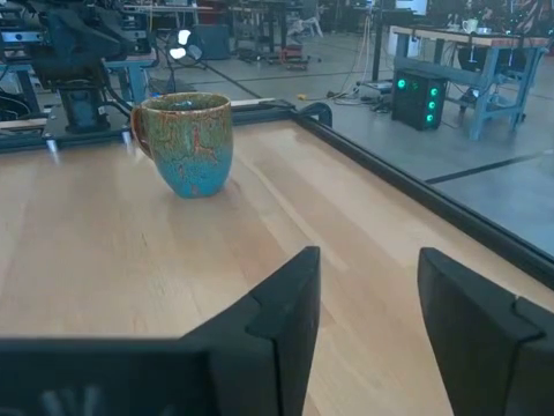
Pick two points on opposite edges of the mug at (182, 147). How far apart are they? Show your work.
Physical size: about 13.3 cm
Edge pixels: (179, 94), (185, 196)
Size in pixels = sqrt((185 - 179)^2 + (196 - 94)^2) = 102 px
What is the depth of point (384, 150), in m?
3.04
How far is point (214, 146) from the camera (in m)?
0.43
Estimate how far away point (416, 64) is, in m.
3.55
